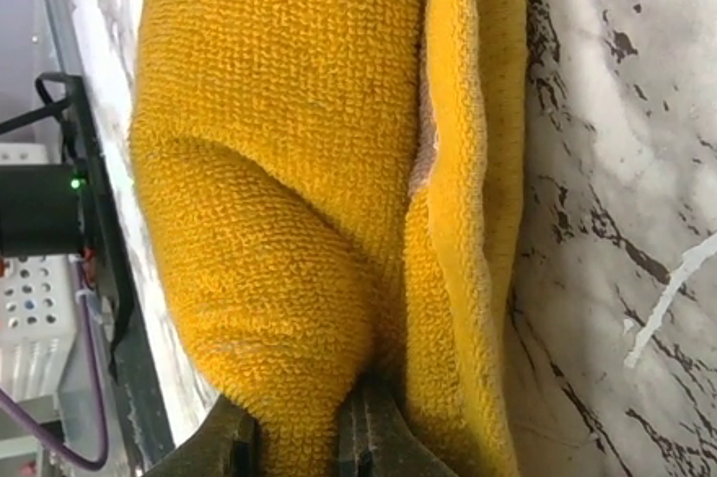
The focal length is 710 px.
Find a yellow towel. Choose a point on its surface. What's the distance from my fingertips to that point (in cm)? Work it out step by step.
Where the fingertips would meet: pixel (313, 385), depth ≈ 14.9 cm
Yellow towel: pixel (333, 248), depth ≈ 12.1 cm
Forward = object depth - fingertip depth = 12.1 - 14.9 = -2.8 cm
Right of the fingertips ≈ 0.5 cm
Down from the fingertips ≈ -2.7 cm
Distance = sqrt(forward^2 + right^2 + down^2) = sqrt((-2.8)^2 + 0.5^2 + (-2.7)^2) = 3.9 cm
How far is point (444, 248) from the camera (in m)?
0.11
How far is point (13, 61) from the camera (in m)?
0.71
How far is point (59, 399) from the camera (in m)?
0.87
